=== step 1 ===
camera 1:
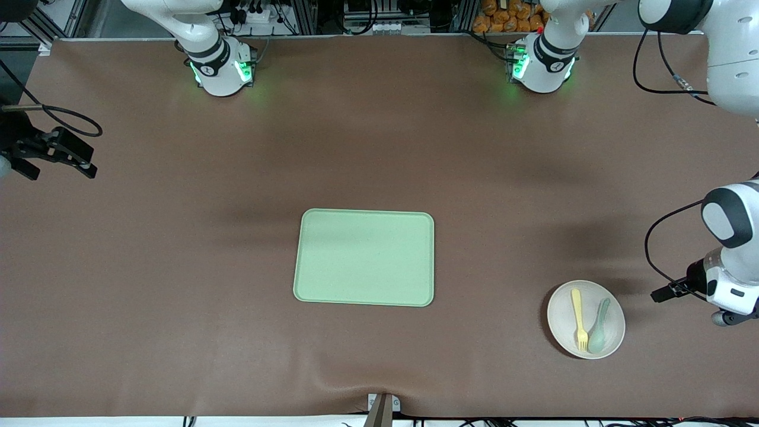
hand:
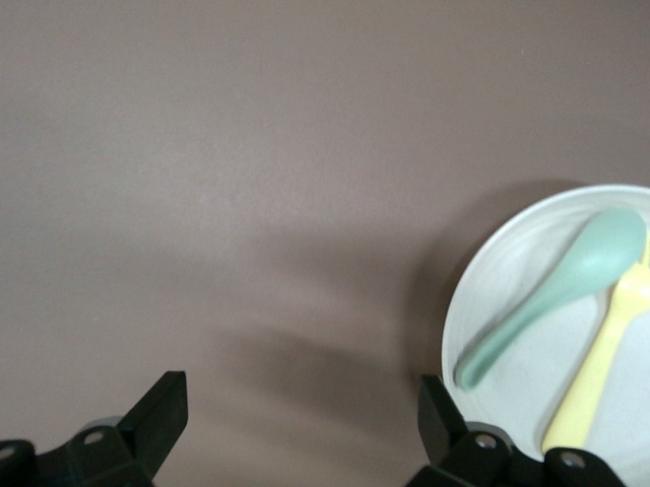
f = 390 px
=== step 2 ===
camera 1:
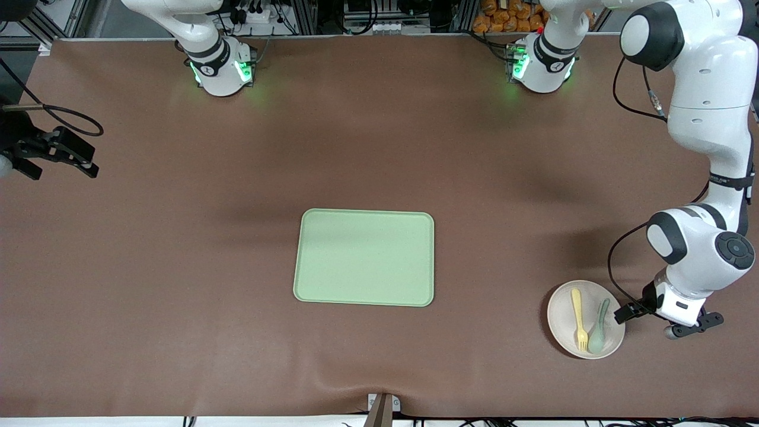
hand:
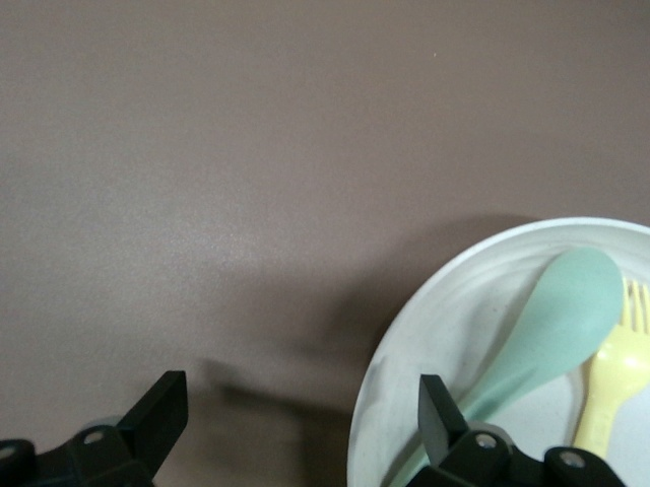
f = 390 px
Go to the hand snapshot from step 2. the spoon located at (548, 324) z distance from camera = 16 centimetres
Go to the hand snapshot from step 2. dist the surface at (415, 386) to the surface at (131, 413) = 11 centimetres
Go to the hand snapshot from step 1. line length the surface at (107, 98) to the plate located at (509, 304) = 30 centimetres
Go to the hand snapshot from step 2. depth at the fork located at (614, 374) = 17 centimetres
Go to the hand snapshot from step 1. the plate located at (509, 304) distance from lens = 26 centimetres
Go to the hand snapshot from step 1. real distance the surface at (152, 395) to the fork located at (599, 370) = 27 centimetres
